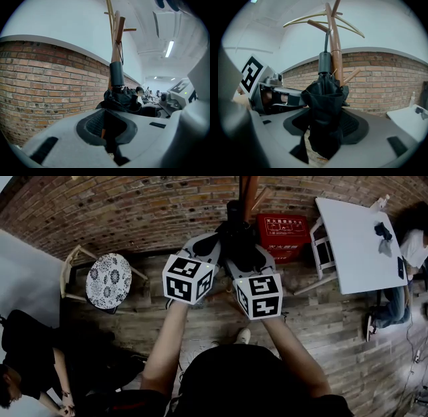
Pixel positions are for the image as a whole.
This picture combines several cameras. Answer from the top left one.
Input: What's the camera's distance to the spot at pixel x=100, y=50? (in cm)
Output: approximately 46.9 cm
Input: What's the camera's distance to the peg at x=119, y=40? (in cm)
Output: approximately 13.2 cm
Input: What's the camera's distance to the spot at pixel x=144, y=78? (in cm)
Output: approximately 342.2 cm
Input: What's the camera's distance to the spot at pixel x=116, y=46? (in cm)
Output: approximately 14.6 cm
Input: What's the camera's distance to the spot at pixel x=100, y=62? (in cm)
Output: approximately 65.1 cm
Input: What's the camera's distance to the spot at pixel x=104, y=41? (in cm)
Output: approximately 49.3 cm
